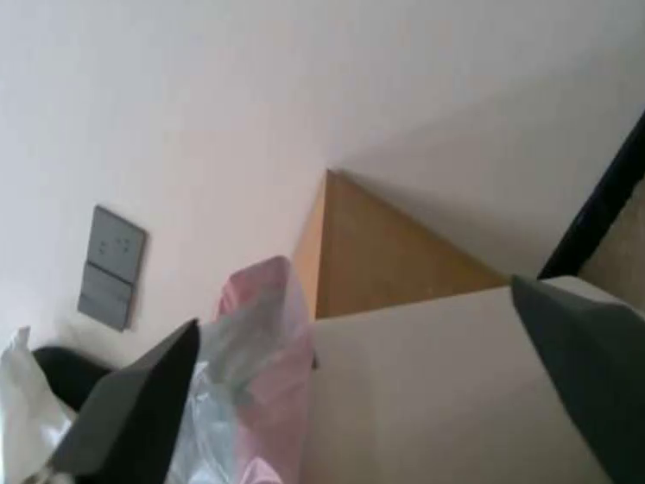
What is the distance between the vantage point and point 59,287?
0.754 metres

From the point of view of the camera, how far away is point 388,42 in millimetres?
580

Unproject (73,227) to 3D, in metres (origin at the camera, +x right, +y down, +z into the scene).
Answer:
(-0.423, -0.019, 0.710)

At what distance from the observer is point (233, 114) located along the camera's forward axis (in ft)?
2.063

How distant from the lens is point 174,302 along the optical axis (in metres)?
0.751

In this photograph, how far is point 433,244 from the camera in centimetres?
63.3

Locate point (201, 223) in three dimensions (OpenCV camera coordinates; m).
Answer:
(-0.200, -0.023, 0.694)

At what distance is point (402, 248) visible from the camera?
1.872 feet

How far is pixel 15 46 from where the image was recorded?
2.012 ft

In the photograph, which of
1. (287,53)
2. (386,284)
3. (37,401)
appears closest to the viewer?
(386,284)

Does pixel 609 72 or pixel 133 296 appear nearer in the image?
pixel 609 72

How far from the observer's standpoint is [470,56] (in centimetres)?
57.8

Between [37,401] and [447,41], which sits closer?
[447,41]

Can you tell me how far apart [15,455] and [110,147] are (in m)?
0.414

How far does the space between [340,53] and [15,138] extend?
523 mm

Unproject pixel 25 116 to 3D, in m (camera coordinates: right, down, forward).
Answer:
(-0.461, -0.147, 0.649)

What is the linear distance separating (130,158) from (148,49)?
0.439ft

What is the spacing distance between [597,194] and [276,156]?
49.5 centimetres

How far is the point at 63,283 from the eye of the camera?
0.749 metres

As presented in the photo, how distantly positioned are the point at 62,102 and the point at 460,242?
64.3cm

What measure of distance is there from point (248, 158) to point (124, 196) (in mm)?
216

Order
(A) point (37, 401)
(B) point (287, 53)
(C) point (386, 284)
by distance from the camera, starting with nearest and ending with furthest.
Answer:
1. (C) point (386, 284)
2. (B) point (287, 53)
3. (A) point (37, 401)

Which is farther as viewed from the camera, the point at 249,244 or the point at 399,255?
the point at 249,244
